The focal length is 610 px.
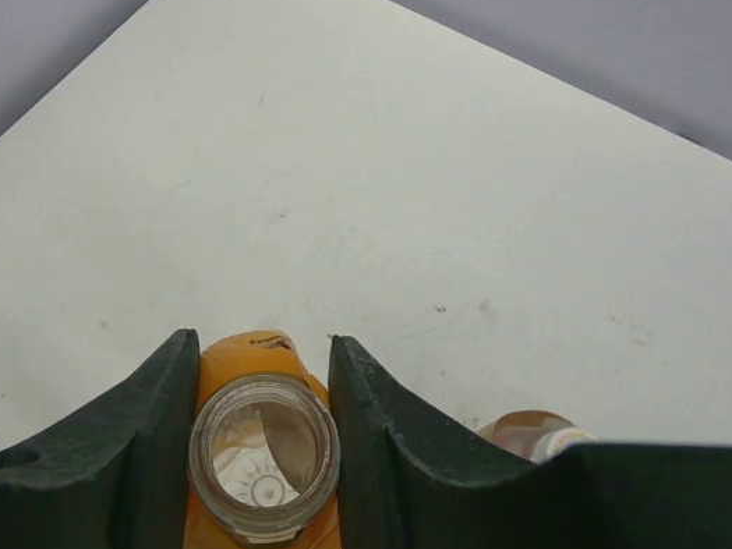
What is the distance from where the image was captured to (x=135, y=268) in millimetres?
510

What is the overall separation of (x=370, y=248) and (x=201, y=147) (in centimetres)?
19.3

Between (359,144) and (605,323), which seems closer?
(605,323)

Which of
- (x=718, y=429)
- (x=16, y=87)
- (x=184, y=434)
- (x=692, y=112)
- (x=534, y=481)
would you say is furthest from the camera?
(x=692, y=112)

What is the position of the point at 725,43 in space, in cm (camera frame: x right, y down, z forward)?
(28.6, -18.7, 52.9)

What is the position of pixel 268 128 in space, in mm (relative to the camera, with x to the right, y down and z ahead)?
(-96, -142, 583)

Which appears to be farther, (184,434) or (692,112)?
(692,112)

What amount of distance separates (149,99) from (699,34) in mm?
491

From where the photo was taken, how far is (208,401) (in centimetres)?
12.5

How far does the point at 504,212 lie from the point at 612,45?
183 mm

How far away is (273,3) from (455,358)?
0.431 meters

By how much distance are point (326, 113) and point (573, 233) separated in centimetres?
25.3

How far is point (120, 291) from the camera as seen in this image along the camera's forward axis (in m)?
0.500

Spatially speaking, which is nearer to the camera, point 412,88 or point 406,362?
point 406,362

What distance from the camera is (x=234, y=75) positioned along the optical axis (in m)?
0.608

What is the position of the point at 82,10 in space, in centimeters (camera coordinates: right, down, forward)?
(-29.0, -27.2, 58.0)

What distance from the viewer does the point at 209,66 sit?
611mm

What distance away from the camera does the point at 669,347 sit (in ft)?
1.712

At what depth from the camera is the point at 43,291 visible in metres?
0.493

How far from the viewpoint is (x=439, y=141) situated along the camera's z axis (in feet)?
1.938

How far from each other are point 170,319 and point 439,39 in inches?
15.79

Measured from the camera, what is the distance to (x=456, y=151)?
0.588m

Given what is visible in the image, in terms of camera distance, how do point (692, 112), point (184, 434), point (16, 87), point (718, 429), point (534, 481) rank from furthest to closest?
point (692, 112)
point (16, 87)
point (718, 429)
point (184, 434)
point (534, 481)
